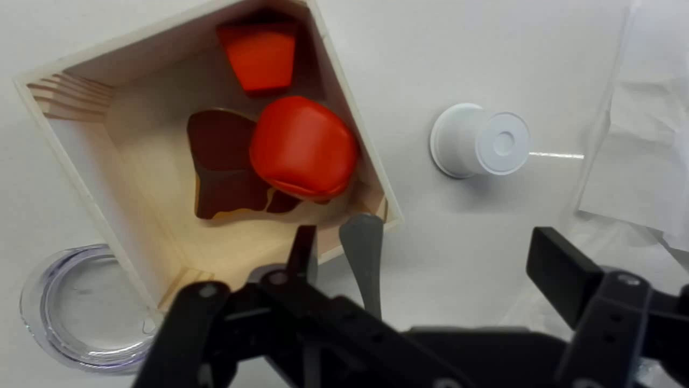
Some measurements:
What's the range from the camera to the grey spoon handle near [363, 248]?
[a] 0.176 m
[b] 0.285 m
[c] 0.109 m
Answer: a
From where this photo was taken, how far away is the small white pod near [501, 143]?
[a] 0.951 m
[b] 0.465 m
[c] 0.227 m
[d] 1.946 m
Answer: c
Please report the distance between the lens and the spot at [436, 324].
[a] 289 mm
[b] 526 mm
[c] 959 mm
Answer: a
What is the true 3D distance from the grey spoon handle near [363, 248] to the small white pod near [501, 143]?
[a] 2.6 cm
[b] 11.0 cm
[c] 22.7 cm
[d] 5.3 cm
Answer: b
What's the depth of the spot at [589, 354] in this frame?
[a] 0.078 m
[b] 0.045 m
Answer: a
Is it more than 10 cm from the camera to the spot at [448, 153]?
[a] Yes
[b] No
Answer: a
